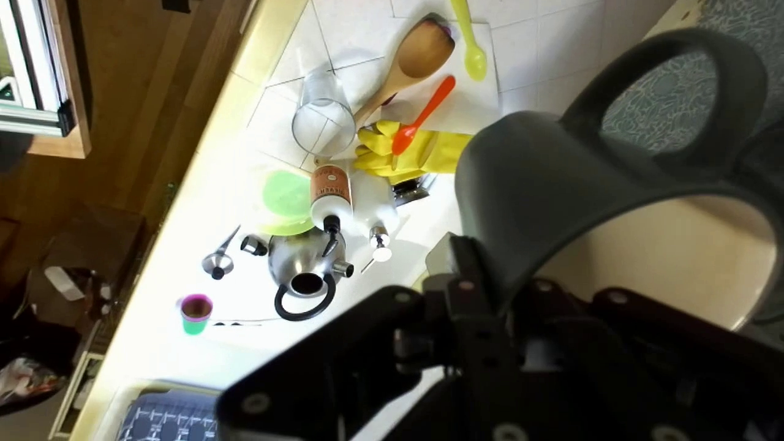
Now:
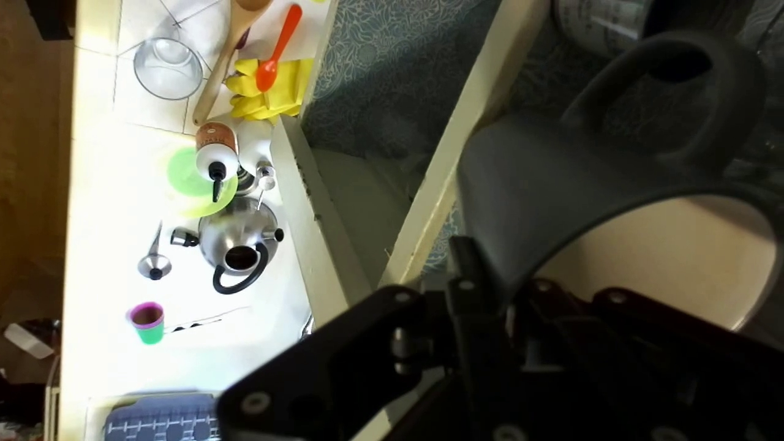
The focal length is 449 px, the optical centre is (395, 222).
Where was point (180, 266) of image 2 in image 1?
[242, 269]
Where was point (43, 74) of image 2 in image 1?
[149, 36]
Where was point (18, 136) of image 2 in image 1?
[108, 87]
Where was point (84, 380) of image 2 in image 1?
[126, 361]
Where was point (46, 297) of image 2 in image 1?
[91, 246]
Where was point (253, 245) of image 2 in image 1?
[321, 273]
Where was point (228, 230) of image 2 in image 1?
[301, 253]
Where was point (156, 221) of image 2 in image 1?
[234, 225]
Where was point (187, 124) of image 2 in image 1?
[307, 160]
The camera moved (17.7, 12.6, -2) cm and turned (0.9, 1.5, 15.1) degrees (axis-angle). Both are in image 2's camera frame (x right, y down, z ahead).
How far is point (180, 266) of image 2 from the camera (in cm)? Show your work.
In image 1: (242, 269)
Lens distortion: small
With the camera's turn undone = (242, 269) rotated by (-0.9, -1.5, -15.1) degrees = (247, 317)
Shift in x = 247 − 180 = 67 px
Pixels from centre = 247 − 395 = -148 px
Depth = (focal length × move right − pixels from centre × move ahead) / shift = (449 × 17.7 − (-148) × (-2)) / 67 = (7947.3 − 296) / 67 = 7651.3 / 67 = 114.2 cm
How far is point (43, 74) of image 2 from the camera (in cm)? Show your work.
In image 1: (149, 36)
Lens distortion: small
With the camera's turn undone = (149, 36) rotated by (-0.9, -1.5, -15.1) degrees = (95, 114)
Shift in x = 95 − 43 = 52 px
Pixels from centre = 95 − 395 = -300 px
Depth = (focal length × move right − pixels from centre × move ahead) / shift = (449 × 17.7 − (-300) × (-2)) / 52 = (7947.3 − 600) / 52 = 7347.3 / 52 = 141.3 cm
